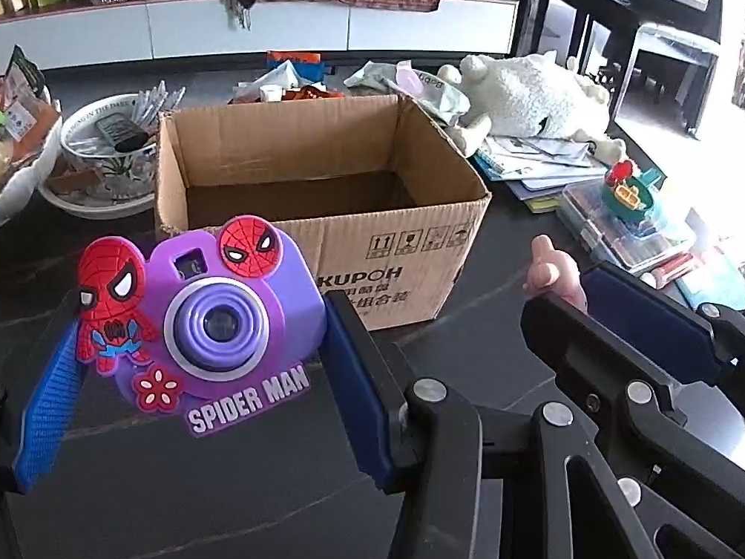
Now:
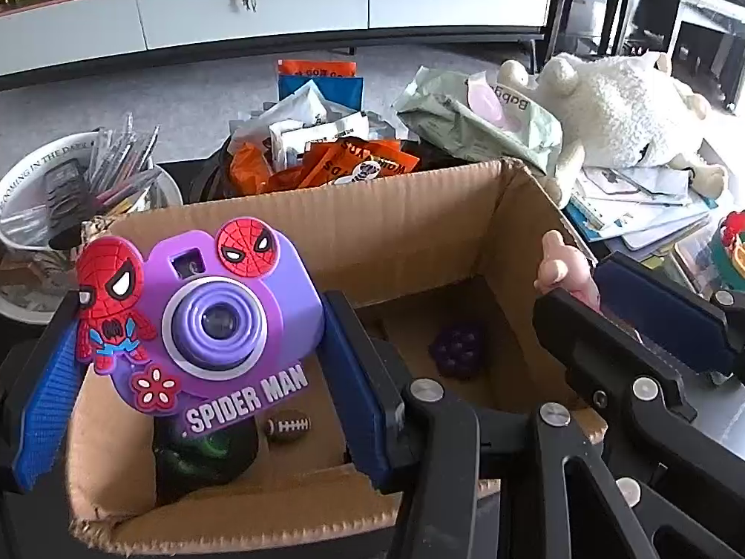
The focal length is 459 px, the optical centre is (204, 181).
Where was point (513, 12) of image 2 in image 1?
[477, 40]
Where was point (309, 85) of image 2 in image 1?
[287, 63]
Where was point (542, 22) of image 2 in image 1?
[505, 50]
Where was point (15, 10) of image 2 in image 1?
[39, 14]
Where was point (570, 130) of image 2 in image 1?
[479, 105]
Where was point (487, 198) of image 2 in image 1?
[389, 115]
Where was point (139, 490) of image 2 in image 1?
hidden
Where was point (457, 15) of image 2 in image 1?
[426, 42]
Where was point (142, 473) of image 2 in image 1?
hidden
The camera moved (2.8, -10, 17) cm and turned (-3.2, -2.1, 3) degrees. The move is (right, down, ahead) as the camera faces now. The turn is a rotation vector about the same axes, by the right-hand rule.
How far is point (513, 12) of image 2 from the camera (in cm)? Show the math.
Same point in image 1: (477, 40)
Lens distortion: too large to triangulate
Depth ≈ 112.5 cm
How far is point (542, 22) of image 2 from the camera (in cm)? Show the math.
Same point in image 1: (505, 50)
Lens distortion: too large to triangulate
Depth ≈ 113.1 cm
